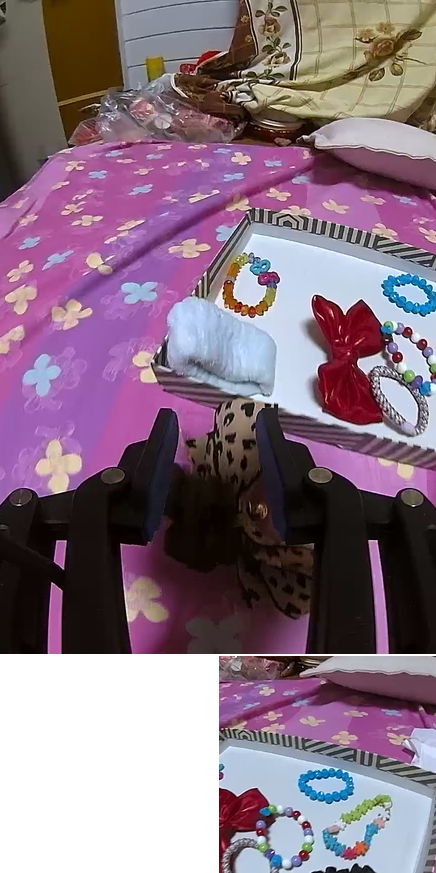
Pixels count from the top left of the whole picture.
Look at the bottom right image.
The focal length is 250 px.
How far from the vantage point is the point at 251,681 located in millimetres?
747

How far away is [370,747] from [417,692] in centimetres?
21.0

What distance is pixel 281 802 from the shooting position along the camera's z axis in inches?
11.01

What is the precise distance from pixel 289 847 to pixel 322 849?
3.2 cm

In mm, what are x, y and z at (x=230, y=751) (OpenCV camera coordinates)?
(-153, -26, 378)

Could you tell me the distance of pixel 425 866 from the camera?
19.1cm

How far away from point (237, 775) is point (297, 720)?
18.4cm

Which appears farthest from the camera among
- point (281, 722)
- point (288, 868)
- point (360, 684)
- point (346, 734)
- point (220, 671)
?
point (220, 671)

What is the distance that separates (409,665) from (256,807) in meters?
0.403

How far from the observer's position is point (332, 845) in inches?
8.73

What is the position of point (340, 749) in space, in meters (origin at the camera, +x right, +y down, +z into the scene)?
(0.017, -0.019, 0.312)

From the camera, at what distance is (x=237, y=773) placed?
0.330m

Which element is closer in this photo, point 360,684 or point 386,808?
point 386,808

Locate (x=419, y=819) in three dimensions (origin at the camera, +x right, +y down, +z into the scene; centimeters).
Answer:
(10.4, 5.5, 25.9)

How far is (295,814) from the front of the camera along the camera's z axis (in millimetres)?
255

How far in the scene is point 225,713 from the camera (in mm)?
529

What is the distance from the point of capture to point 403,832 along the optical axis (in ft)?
0.800

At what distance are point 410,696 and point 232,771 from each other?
15.63 inches

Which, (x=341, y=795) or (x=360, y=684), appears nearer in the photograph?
(x=341, y=795)

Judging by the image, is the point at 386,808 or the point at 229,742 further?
the point at 229,742

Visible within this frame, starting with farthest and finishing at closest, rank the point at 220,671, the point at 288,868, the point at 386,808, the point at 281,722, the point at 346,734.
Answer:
the point at 220,671
the point at 281,722
the point at 346,734
the point at 386,808
the point at 288,868

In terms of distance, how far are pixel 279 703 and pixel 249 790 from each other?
30.2 cm

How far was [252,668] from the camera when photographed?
2.734 feet
